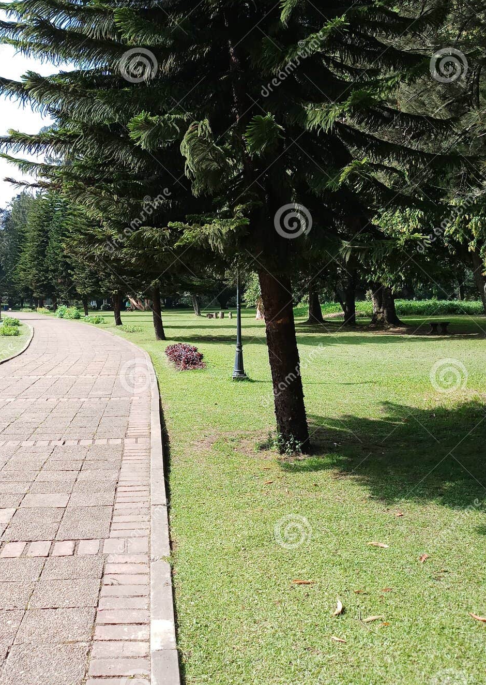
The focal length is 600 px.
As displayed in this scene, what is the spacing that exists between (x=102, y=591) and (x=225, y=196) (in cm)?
382

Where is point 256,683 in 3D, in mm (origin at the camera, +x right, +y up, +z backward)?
(62, -1616, -2928)

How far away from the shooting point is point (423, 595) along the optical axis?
3879mm

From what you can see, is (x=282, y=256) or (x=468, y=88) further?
(x=468, y=88)

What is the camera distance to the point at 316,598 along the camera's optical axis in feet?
12.5

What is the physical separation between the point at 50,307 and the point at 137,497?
63057 millimetres

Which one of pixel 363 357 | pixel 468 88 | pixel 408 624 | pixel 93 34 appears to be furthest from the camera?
pixel 363 357

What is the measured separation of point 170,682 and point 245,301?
43389 millimetres

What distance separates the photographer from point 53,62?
5796 mm

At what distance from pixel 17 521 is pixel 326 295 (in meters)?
32.8

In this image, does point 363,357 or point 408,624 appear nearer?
point 408,624

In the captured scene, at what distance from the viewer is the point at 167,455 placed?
24.0 feet

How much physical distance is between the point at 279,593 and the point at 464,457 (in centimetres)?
419

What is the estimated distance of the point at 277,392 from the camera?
719 cm

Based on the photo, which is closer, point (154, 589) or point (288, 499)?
point (154, 589)

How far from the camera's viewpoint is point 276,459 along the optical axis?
7081 millimetres

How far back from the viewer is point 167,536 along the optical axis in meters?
4.68

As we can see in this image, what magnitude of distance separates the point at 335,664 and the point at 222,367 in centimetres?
1267

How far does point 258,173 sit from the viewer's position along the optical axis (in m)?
6.02

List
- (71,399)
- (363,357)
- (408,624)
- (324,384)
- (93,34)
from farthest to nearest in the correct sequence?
1. (363,357)
2. (324,384)
3. (71,399)
4. (93,34)
5. (408,624)

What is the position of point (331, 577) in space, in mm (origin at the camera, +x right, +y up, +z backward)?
(584, -1562, -4096)

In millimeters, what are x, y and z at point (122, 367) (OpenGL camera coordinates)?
(-3190, -645, -15733)

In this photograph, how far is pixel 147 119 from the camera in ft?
15.5
